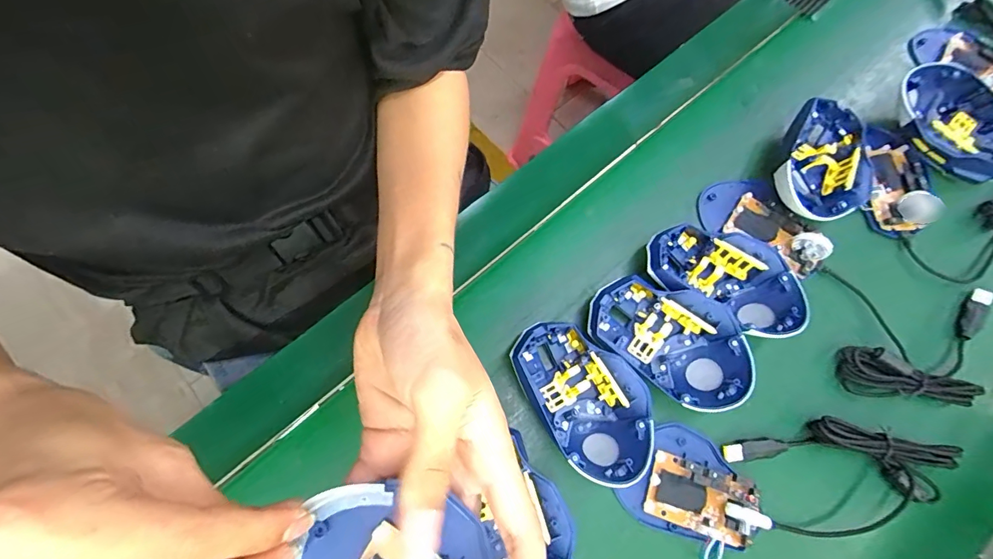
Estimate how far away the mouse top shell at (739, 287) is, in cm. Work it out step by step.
Edge pixels: (652, 238), (809, 322)
Physical size: about 14.3 cm
Size in pixels = sqrt((809 - 652)^2 + (322 - 238)^2) = 178 px
Focal length: about 430 px
Distance from the camera = focal length * physical size / size in pixels = 430 * 14.3 / 178 = 34.5 cm
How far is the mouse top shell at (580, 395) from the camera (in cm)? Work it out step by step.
Edge pixels: (539, 322), (638, 482)
Physical size: about 13.8 cm
Size in pixels = sqrt((638 - 539)^2 + (482 - 322)^2) = 188 px
Distance from the camera = focal length * physical size / size in pixels = 430 * 13.8 / 188 = 31.6 cm
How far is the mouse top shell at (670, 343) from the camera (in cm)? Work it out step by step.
Edge pixels: (602, 287), (749, 397)
Physical size: about 14.1 cm
Size in pixels = sqrt((749 - 602)^2 + (397 - 287)^2) = 184 px
Distance from the camera = focal length * physical size / size in pixels = 430 * 14.1 / 184 = 33.0 cm
